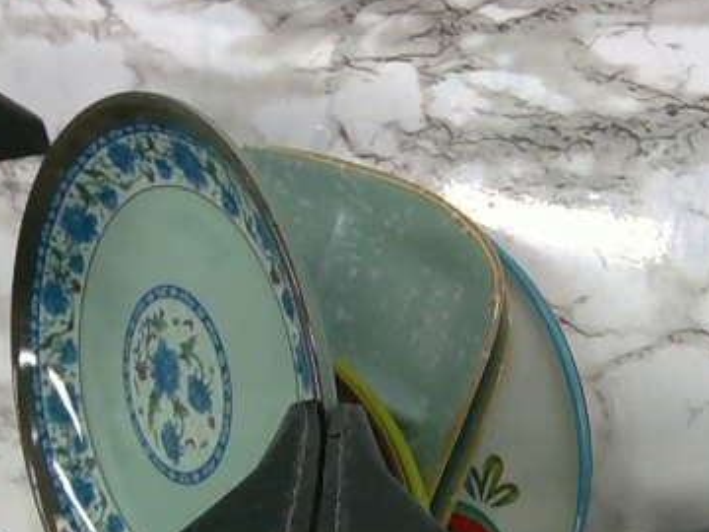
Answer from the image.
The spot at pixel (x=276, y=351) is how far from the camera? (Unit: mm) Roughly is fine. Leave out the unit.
169

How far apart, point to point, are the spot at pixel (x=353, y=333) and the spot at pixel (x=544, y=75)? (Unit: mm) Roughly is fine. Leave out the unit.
121

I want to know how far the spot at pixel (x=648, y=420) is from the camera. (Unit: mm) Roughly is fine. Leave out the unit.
260

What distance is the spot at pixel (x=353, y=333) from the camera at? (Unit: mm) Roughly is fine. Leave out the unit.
265

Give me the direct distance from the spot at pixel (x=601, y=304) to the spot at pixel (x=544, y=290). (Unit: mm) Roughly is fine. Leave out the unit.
21

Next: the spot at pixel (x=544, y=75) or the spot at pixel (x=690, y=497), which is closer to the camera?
spot at pixel (x=690, y=497)

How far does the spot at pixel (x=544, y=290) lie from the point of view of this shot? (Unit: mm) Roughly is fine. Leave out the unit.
283

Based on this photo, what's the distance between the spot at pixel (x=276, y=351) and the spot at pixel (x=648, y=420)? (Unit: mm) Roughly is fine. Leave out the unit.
153

